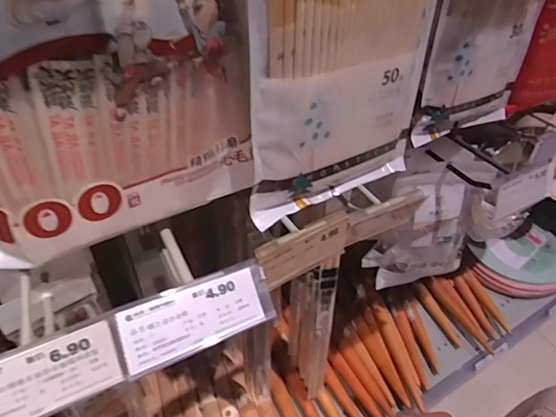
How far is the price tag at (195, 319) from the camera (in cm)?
28.6
